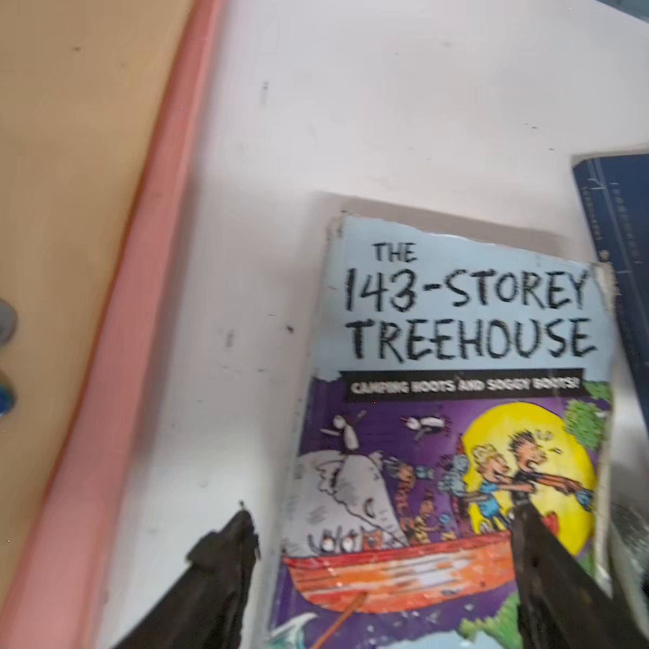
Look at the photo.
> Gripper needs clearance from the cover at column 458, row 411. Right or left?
Left.
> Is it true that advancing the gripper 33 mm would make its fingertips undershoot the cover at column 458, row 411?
Yes.
